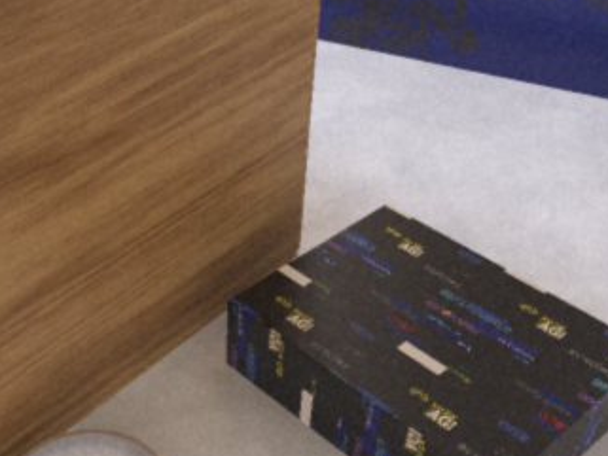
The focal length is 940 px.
| direct distance the spot at pixel (389, 339)–the box near (434, 368) | 3.0 cm |
| distance from the spot at pixel (328, 203) to the spot at pixel (482, 354) | 22.8 cm |
| farther one between the spot at pixel (328, 203) and the box near (434, 368) | The spot at pixel (328, 203) |
| the spot at pixel (74, 347) z-depth | 49.1 cm |
